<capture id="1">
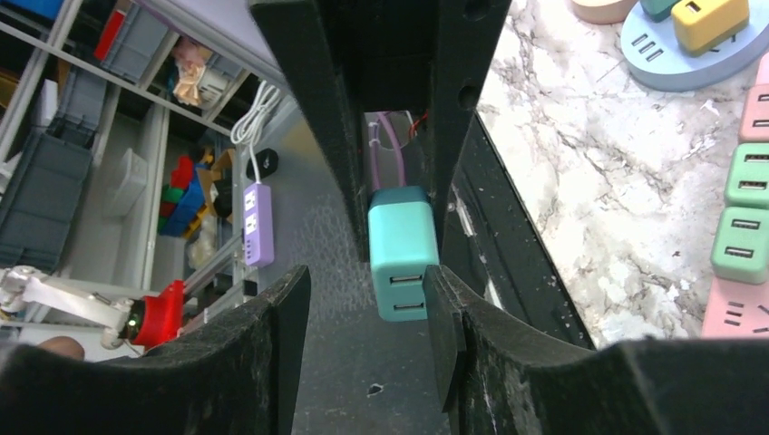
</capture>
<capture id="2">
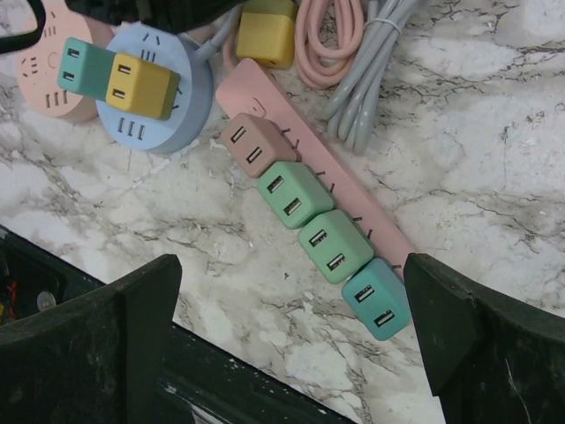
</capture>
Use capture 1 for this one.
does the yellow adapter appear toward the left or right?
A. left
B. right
B
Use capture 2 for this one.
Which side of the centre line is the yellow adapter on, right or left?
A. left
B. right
A
